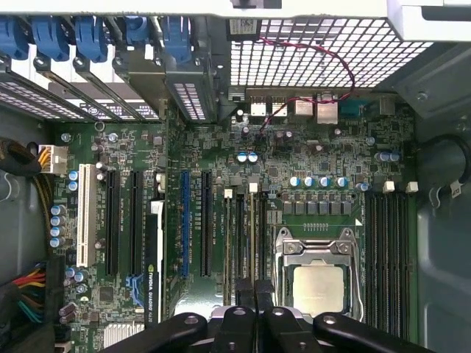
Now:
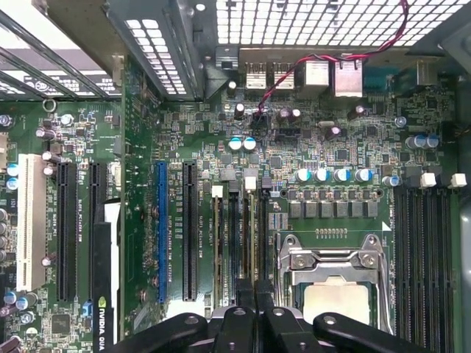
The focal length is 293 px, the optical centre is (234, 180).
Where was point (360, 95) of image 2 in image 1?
[336, 122]
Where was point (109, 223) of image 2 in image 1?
[156, 214]
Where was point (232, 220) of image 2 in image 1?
[239, 215]
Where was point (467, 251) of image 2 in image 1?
[421, 242]
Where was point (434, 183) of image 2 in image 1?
[393, 189]
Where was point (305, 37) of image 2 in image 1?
[294, 81]
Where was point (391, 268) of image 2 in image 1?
[362, 255]
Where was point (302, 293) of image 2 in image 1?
[292, 272]
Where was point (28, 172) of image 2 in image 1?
[85, 177]
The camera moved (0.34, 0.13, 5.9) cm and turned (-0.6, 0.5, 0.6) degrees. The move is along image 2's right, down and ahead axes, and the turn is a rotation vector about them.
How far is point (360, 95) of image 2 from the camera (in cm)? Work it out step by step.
In image 1: (336, 122)
Lens distortion: small
With the camera's turn undone = (336, 122) rotated by (0.6, -0.5, -0.6) degrees = (333, 118)
Parallax in x = 333 - 360 = -27 px
Pixels from centre = 333 - 234 = 99 px
Depth = (focal length * move right - pixels from centre * move ahead) / parallax = (293 * 0.34 - 99 * 5.9) / (-27) = (99.62 - 584.1) / (-27) = -484.48 / (-27) = 17.9 cm
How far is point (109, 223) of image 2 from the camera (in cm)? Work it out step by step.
In image 1: (156, 214)
Lens distortion: small
With the camera's turn undone = (156, 214) rotated by (0.6, -0.5, -0.6) degrees = (154, 212)
Parallax in x = 154 - 109 = 45 px
Pixels from centre = 154 - 234 = -80 px
Depth = (focal length * move right - pixels from centre * move ahead) / parallax = (293 * 0.34 - (-80) * 5.9) / 45 = (99.62 - (-472)) / 45 = 571.62 / 45 = 12.7 cm
